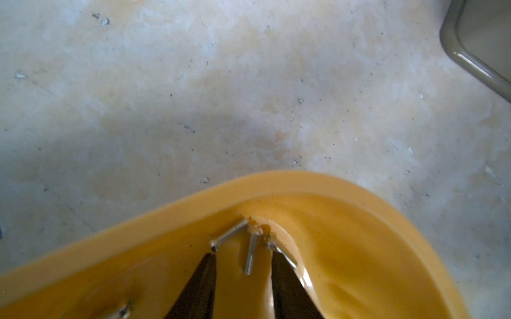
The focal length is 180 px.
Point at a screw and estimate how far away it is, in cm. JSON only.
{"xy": [242, 224], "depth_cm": 9.9}
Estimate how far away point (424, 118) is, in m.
0.135
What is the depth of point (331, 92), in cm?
12.8
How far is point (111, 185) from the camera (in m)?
0.100
